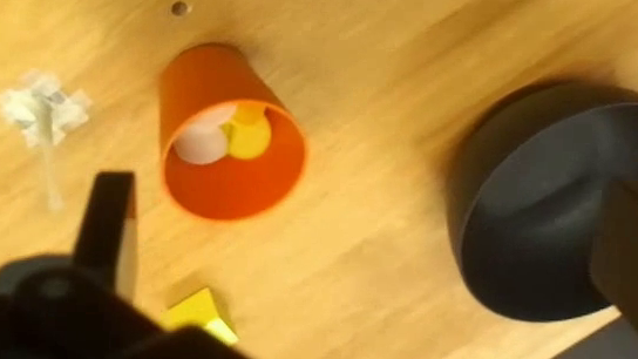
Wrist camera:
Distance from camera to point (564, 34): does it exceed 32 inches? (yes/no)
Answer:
No.
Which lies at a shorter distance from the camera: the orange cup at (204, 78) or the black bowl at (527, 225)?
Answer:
The orange cup.
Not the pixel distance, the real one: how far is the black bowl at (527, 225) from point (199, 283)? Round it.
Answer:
9 inches.
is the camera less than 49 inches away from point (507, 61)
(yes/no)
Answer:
Yes.
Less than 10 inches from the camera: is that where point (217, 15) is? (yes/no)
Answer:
No.
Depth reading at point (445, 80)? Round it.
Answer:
22 inches.
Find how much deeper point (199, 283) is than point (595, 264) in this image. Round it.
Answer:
17 inches.
